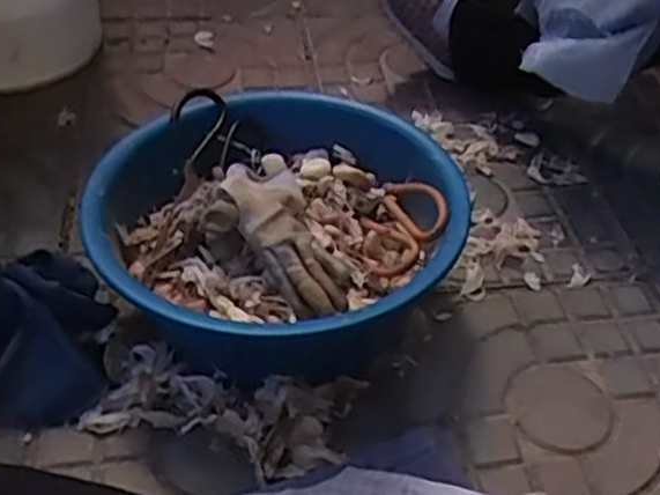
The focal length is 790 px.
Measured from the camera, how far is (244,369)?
2.271 feet

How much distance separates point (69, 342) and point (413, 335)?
1.013 feet

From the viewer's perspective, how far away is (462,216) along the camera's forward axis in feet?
2.239

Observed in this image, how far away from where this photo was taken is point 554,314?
0.765 metres

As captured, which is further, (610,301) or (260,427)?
(610,301)

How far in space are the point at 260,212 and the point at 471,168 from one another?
33.2 cm

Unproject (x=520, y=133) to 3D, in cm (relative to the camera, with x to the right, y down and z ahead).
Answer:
(23.1, -13.8, 94.2)

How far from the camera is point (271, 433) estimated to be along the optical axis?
0.657 metres

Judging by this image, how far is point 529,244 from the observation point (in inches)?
32.51

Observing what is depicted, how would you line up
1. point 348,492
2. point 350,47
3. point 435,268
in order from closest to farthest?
point 348,492
point 435,268
point 350,47

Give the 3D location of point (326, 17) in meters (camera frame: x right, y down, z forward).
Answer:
(-0.005, -0.338, 1.162)

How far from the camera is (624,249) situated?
0.819 metres

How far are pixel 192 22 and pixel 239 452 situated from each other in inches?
27.97

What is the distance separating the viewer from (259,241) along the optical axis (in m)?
0.667

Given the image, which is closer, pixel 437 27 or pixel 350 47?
pixel 437 27

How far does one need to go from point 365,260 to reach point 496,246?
0.177 meters

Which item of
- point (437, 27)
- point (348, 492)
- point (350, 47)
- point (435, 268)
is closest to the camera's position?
point (348, 492)

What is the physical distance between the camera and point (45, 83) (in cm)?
103.7

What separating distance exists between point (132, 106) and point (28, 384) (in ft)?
1.484

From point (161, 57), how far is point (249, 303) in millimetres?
553

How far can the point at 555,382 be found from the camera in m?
0.716

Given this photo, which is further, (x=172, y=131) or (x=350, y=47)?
(x=350, y=47)

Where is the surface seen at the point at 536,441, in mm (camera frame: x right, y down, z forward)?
(179, 168, 675)
